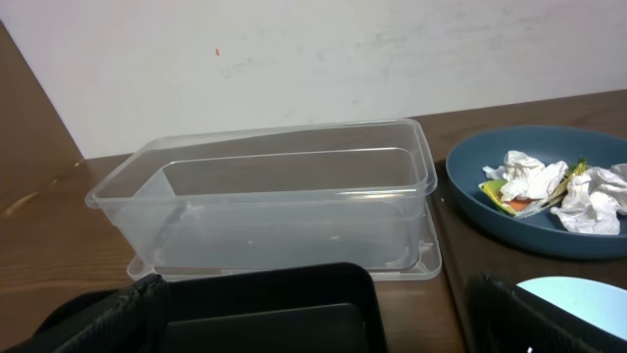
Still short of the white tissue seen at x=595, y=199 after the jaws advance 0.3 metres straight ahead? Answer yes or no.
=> no
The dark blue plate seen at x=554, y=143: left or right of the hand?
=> right
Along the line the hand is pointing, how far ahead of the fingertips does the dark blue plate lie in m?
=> 0.291 metres
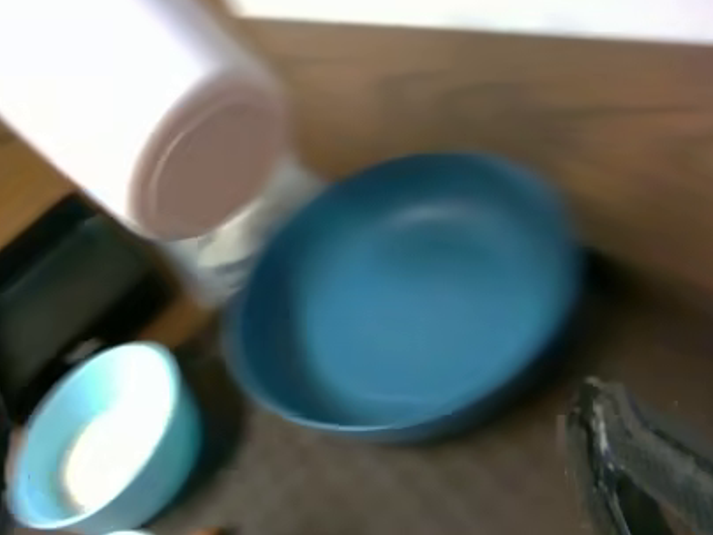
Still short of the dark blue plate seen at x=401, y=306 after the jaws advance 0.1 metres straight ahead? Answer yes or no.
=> yes
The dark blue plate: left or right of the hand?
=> right
